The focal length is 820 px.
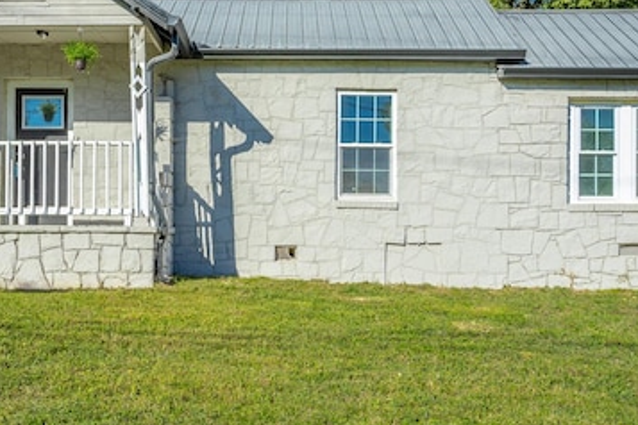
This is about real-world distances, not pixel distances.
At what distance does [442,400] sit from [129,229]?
464 centimetres

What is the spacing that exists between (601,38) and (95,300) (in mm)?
7265

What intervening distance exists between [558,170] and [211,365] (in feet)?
19.5

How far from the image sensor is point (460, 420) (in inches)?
182

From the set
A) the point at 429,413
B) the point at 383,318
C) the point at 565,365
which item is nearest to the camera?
the point at 429,413

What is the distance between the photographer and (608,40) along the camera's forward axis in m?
10.7

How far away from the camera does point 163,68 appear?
31.9 ft

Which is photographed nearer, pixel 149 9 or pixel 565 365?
pixel 565 365

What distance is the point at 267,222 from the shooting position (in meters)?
9.89

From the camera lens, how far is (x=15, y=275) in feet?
28.2

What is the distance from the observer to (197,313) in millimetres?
7298

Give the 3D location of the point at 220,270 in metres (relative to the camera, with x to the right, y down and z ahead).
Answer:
(-1.19, 0.70, 9.89)

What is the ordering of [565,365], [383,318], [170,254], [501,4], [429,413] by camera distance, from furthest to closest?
1. [501,4]
2. [170,254]
3. [383,318]
4. [565,365]
5. [429,413]

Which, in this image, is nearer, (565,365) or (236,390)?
(236,390)

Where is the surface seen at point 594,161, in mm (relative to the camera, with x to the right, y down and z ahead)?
(3361, -634, 10193)

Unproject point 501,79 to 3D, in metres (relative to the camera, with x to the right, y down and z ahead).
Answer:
(2.20, -1.61, 9.91)

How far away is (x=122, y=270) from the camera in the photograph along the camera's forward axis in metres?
8.61

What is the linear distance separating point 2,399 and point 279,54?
5949mm

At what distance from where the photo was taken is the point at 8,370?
525cm

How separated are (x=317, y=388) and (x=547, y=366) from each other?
176cm

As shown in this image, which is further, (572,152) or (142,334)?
(572,152)

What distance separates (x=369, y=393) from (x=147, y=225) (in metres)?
4.36

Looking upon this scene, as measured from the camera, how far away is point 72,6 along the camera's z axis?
331 inches
